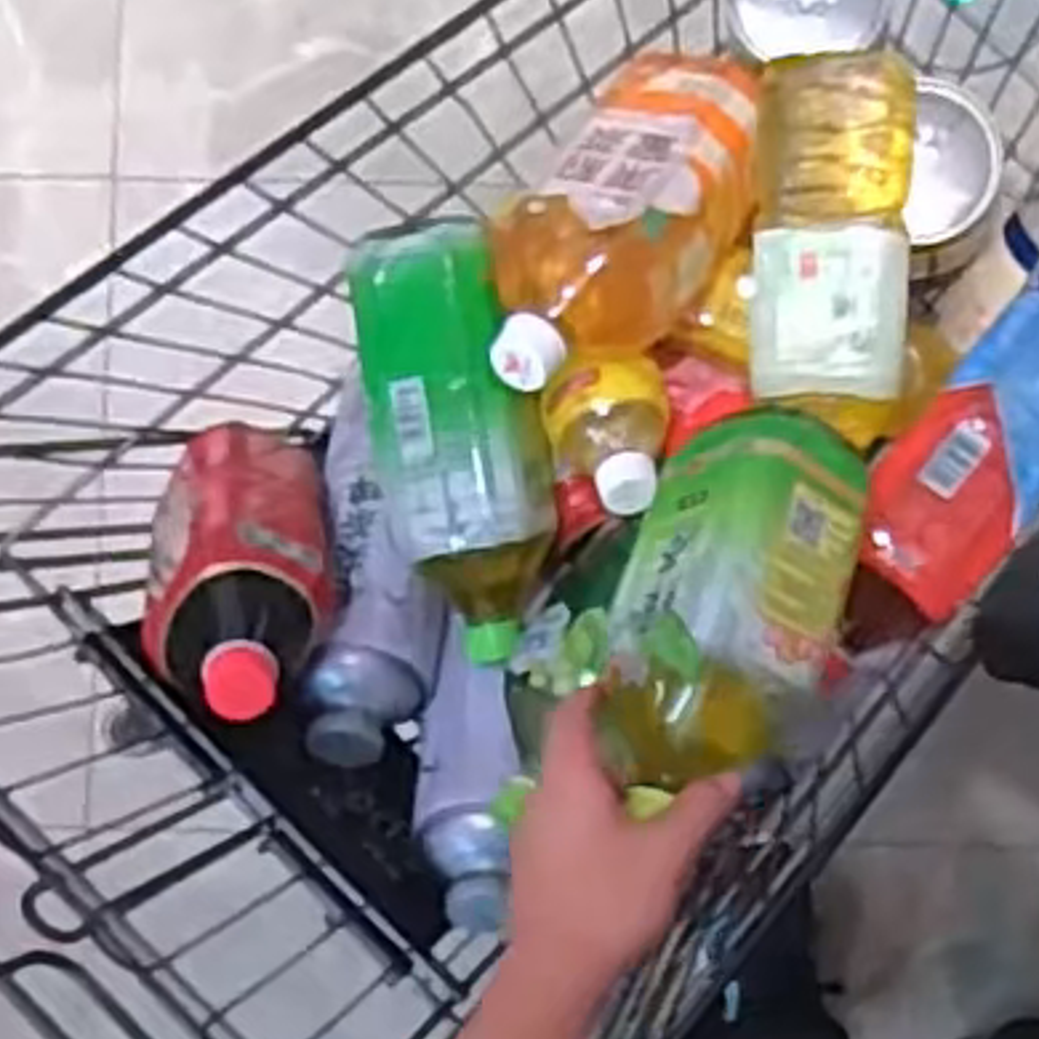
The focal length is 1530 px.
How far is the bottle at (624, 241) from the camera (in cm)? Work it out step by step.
Edge pixels: (751, 68), (501, 381)
Real size ~ 20.4 cm
Size in pixels = sqrt((751 - 501)**2 + (381 - 68)**2) = 401 px
Depth = focal length * real size / size in pixels = 1530 * 20.4 / 401 = 77.8 cm
